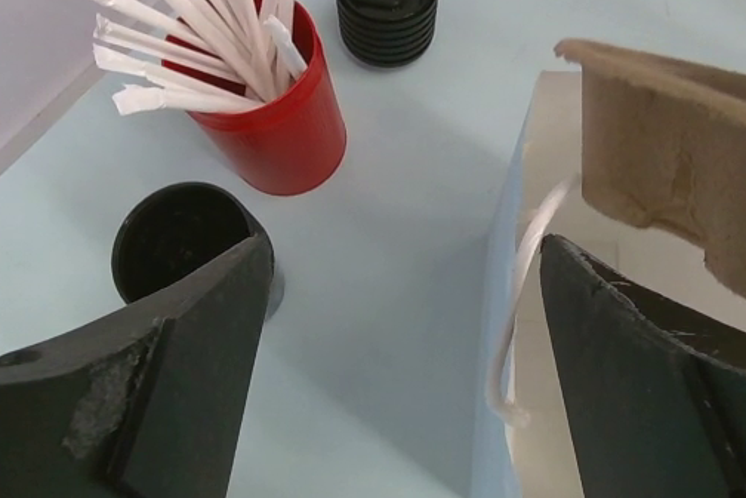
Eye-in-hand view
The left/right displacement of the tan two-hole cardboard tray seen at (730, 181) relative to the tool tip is 0.070 metres right.
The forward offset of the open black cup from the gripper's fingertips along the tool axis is 0.143 metres.
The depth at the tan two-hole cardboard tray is 0.122 metres.
